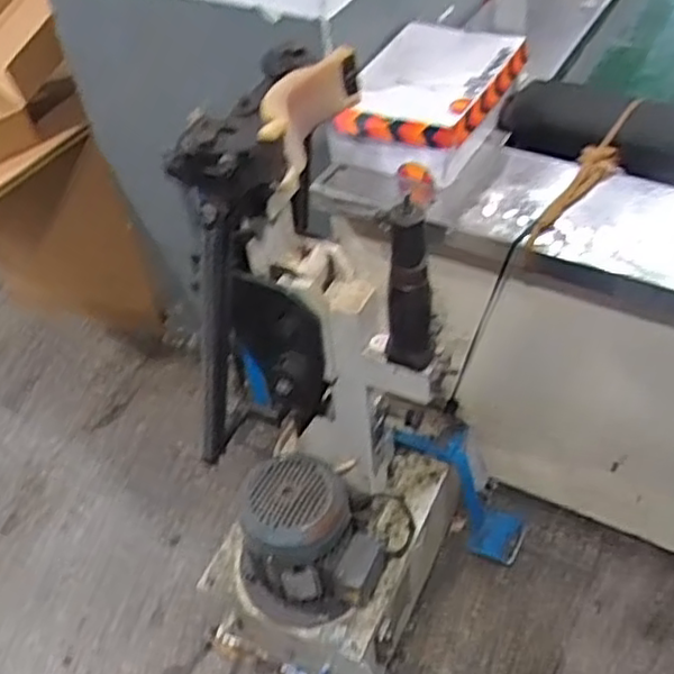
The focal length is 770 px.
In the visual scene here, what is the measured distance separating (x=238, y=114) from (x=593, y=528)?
1.126m

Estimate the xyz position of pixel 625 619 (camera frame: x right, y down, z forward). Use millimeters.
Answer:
(545, 535, 1443)

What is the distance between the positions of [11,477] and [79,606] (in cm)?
40.7

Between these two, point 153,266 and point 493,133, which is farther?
point 153,266

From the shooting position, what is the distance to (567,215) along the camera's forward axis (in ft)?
3.727

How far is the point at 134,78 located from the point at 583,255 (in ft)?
3.013

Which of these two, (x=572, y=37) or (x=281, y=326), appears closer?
(x=281, y=326)

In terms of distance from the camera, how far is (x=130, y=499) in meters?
1.739

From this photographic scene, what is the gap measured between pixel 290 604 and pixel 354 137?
77.0 cm

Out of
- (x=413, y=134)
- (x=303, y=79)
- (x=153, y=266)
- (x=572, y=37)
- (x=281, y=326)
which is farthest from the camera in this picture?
(x=153, y=266)

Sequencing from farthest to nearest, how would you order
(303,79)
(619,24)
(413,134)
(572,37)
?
(572,37) > (619,24) > (413,134) > (303,79)

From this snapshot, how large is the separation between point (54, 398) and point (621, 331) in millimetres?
1439

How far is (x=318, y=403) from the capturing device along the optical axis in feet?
4.013

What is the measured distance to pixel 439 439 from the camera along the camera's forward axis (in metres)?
1.436

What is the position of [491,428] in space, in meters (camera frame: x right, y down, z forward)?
(0.309, 0.183, 1.531)

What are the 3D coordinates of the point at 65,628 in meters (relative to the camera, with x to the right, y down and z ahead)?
(-0.553, 0.594, 1.541)

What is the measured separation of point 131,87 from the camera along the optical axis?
150.1 cm

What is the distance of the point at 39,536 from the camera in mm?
1699

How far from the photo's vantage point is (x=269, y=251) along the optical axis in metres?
1.010

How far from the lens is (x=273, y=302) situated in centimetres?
103.6

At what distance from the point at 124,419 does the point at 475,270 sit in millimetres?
1044

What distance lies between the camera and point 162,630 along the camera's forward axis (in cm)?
157.0

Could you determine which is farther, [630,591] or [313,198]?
[630,591]
